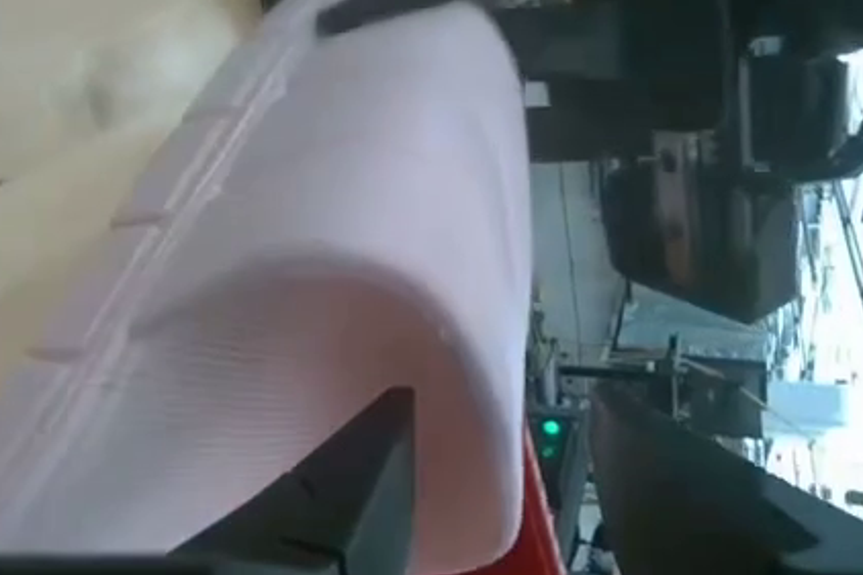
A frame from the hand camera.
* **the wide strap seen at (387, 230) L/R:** left
